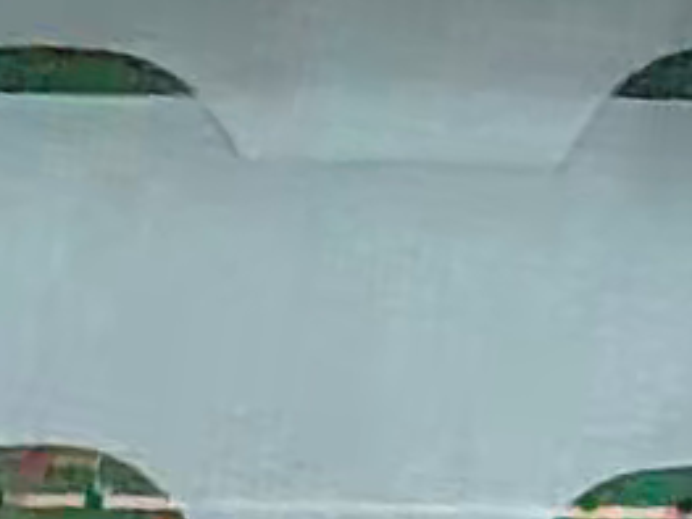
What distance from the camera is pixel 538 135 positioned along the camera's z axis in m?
0.533

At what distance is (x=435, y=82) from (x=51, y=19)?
0.367 feet

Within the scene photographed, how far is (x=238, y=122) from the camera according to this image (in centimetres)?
54.3

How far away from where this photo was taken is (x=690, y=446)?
0.529m

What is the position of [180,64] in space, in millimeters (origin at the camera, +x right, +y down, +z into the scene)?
(-48, -56, 543)

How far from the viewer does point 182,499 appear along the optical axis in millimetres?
554

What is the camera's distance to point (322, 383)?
0.547m

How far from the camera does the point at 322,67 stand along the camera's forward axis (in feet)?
1.770

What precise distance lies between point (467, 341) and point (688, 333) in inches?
2.56

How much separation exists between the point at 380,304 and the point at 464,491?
61 mm

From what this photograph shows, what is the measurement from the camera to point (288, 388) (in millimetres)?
549

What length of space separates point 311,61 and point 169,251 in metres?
0.070

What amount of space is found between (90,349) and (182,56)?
0.298 feet

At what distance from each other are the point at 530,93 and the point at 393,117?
0.133ft

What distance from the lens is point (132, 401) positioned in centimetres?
55.6

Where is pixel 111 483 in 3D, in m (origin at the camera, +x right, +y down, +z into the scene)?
(-0.070, 0.067, 0.556)

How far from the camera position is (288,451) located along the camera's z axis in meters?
0.550

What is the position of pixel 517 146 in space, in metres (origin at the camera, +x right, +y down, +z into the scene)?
(0.050, -0.033, 0.534)
